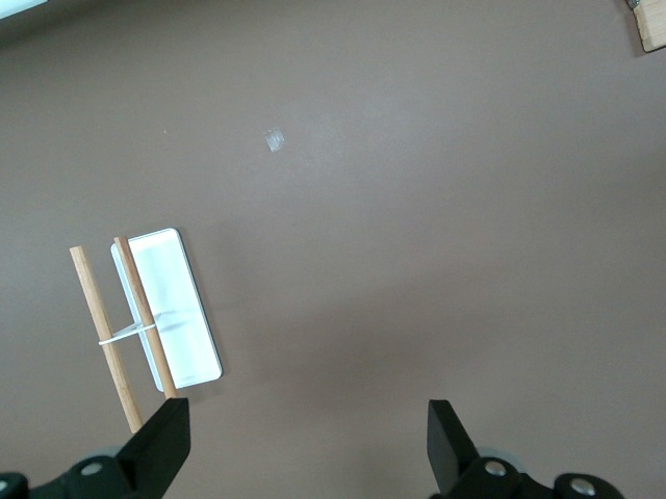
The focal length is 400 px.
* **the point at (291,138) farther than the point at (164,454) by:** 44cm.
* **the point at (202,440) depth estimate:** 64cm.
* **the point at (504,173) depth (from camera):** 56cm.
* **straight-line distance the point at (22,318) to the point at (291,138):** 51cm.
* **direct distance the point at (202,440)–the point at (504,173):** 61cm.
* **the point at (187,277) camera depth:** 60cm.
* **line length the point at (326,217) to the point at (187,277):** 23cm.
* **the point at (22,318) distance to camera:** 63cm.
